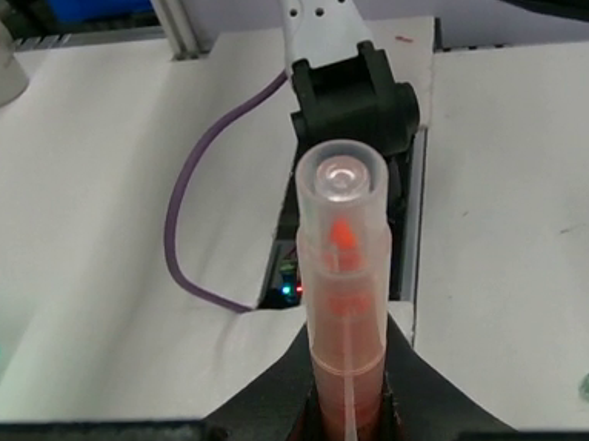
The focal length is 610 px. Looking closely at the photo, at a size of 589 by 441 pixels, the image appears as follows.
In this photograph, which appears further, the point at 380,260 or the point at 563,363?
the point at 563,363

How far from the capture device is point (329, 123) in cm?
40.6

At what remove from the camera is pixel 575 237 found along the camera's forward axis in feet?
1.496

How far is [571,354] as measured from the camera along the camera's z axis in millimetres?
395

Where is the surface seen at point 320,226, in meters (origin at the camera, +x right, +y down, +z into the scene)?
(0.004, 0.001, 0.084)

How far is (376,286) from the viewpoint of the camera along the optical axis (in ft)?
0.296

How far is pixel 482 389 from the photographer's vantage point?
0.395 meters

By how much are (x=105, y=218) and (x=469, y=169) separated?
34.7 centimetres

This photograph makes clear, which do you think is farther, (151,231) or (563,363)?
(151,231)

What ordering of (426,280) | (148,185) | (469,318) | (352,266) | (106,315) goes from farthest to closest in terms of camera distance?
(148,185) → (106,315) → (426,280) → (469,318) → (352,266)

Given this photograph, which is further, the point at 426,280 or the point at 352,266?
the point at 426,280

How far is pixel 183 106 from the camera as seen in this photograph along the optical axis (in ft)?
2.280

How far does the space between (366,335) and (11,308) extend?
0.528 metres

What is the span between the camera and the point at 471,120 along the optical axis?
0.575 metres

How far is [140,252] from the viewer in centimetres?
55.7

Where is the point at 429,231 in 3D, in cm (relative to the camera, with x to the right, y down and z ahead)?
(11.3, 0.9, 49.6)

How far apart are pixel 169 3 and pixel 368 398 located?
0.699m

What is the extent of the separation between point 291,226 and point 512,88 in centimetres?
26.8

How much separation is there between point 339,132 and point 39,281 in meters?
0.322

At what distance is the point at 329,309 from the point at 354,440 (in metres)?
0.031

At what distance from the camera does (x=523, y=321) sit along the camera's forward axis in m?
0.420

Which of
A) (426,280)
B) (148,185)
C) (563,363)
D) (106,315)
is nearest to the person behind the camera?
(563,363)

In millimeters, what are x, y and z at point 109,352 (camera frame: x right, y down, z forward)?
(-144, 104, 491)
